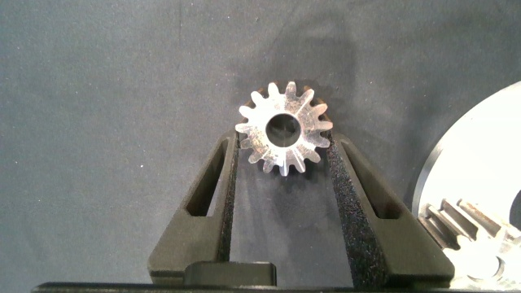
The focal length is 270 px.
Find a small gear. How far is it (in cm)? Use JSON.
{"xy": [290, 115], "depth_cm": 11.9}
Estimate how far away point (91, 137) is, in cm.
15.4
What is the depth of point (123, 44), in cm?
13.7
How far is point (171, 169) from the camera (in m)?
0.154
